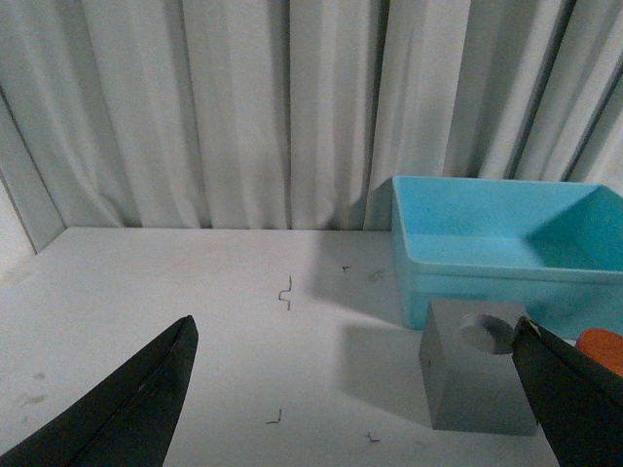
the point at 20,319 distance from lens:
19 inches
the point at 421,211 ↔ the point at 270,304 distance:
11 inches
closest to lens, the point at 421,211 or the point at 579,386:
the point at 579,386
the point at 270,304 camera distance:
20 inches
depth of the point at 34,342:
18 inches
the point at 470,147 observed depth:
23 inches
